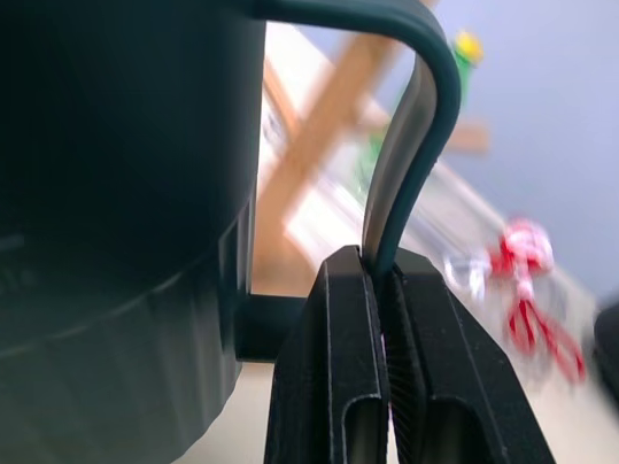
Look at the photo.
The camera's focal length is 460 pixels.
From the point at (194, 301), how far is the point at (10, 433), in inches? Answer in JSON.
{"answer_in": 1.5}
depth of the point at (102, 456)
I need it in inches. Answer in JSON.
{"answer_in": 3.5}
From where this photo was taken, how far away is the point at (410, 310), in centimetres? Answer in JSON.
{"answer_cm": 6.9}
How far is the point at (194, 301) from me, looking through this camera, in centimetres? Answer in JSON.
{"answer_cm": 7.7}
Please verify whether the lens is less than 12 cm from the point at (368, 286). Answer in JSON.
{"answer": true}
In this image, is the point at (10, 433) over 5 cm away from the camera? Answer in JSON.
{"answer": true}
